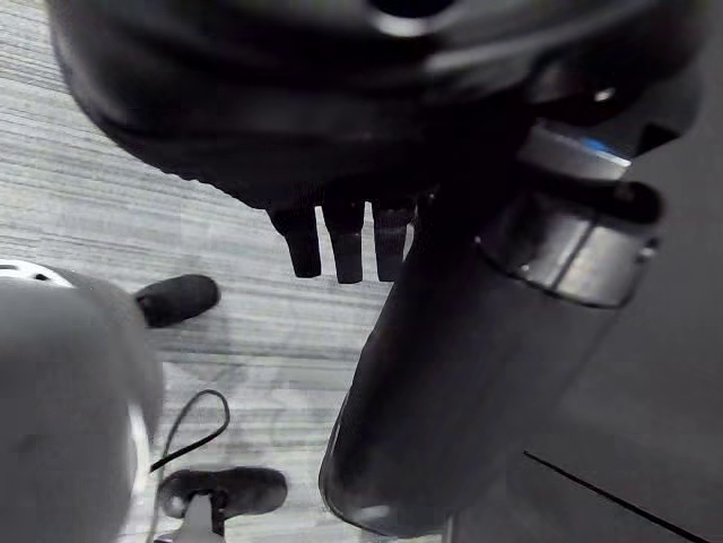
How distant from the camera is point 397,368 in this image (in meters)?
0.061

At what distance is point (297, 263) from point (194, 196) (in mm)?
521

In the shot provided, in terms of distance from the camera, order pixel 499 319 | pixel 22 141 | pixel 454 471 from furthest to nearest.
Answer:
1. pixel 22 141
2. pixel 454 471
3. pixel 499 319

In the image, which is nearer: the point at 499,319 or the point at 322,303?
the point at 499,319

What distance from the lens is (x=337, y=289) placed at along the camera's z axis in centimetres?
67.8

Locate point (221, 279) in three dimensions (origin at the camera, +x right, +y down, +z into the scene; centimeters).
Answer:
(-26.6, -1.2, 59.2)

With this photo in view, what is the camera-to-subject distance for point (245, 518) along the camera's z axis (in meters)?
0.611

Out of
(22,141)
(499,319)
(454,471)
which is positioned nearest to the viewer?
(499,319)

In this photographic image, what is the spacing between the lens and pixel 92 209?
522 millimetres

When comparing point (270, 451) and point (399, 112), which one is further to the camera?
point (270, 451)

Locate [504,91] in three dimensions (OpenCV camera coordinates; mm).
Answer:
(17, -26, 46)

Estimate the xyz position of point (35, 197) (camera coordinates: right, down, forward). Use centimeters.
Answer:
(-49.8, -13.2, 49.6)

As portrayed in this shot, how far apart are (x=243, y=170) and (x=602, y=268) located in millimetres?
64

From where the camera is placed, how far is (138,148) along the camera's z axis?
62 mm

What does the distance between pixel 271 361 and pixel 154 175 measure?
365 millimetres

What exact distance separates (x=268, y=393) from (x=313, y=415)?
99 mm

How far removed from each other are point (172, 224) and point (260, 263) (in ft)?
0.490

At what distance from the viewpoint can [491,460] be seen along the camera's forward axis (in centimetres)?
6.9

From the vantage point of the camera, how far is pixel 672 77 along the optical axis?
44 millimetres

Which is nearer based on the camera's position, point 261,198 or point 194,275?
point 261,198

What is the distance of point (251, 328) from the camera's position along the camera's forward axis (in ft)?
2.006

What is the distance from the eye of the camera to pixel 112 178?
0.533 metres

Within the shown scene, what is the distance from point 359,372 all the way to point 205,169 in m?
0.052
